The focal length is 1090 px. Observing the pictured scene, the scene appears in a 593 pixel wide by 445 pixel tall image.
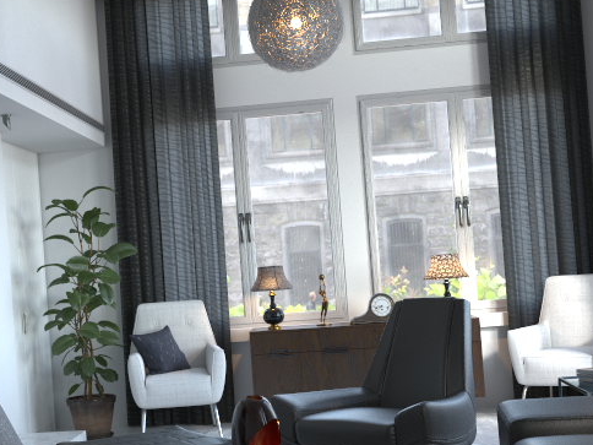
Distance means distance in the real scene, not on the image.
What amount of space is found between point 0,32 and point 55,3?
1.22m

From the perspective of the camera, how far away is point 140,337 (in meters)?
6.62

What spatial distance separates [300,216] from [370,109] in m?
0.84

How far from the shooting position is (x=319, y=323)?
7.23 m

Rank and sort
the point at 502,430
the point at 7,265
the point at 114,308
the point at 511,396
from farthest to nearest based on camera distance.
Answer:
the point at 511,396 > the point at 114,308 > the point at 7,265 > the point at 502,430

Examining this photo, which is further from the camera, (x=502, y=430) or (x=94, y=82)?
(x=94, y=82)

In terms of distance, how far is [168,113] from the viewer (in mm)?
7156

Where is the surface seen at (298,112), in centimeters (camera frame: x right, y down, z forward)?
(1, -73, 727)

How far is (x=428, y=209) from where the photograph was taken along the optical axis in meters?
7.25

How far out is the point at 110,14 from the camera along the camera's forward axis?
7.23 meters

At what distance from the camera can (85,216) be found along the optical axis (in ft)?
21.9

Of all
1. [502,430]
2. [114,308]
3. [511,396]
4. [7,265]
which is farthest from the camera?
[511,396]

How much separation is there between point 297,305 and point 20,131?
221 centimetres

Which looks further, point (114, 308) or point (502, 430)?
point (114, 308)

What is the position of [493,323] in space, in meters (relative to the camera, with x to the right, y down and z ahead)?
(1.25, 0.65, 7.13)

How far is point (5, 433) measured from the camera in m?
4.74

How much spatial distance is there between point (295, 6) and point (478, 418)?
9.05 feet

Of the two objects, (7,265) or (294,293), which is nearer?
(7,265)

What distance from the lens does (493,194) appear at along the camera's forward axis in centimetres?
725

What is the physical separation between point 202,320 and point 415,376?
2.36 meters

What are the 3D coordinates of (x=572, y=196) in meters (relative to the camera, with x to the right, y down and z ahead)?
(1.72, -0.16, 7.06)

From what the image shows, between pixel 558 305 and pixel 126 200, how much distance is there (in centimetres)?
283

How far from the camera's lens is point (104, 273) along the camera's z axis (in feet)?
21.5
